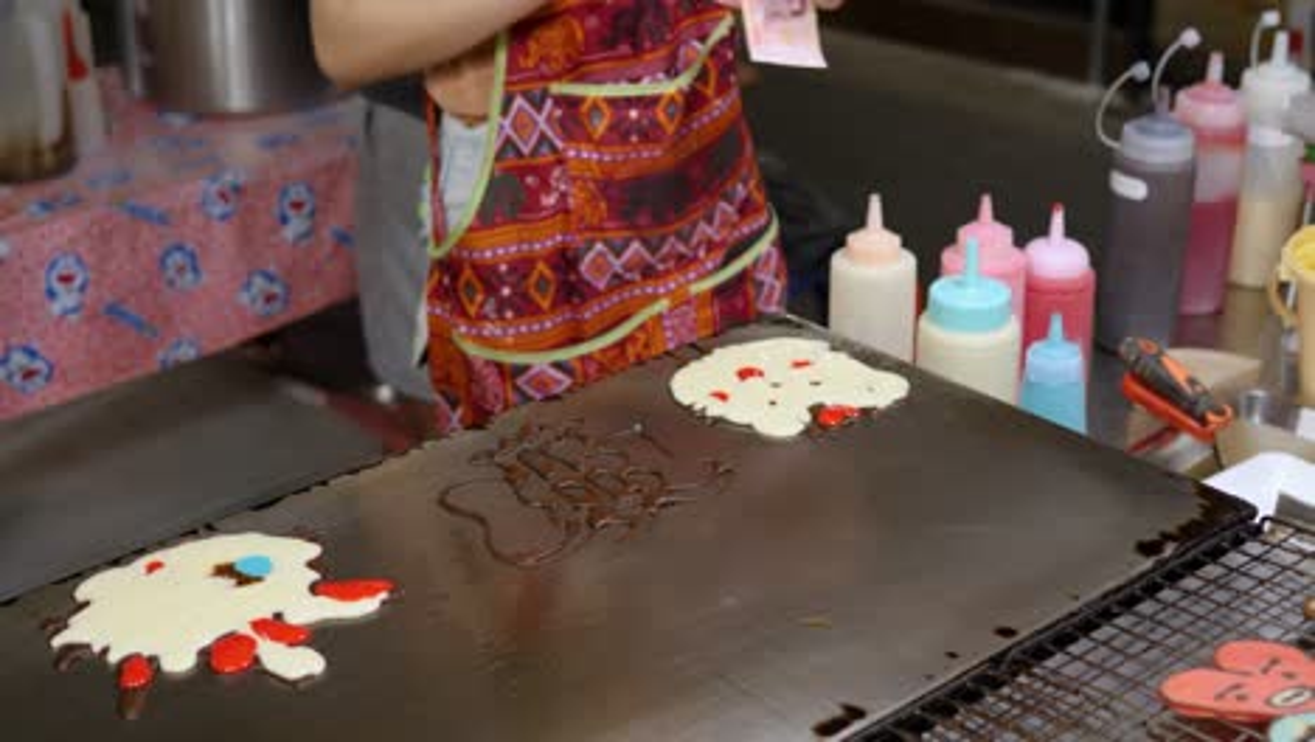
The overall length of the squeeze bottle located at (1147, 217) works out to 0.9 ft.
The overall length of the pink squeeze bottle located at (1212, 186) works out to 0.7 ft.
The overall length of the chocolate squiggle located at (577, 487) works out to 0.6 ft.
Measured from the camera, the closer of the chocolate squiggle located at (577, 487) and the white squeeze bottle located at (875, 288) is the chocolate squiggle.
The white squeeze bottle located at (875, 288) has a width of 0.2 ft.
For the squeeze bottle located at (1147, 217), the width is 0.2 ft.
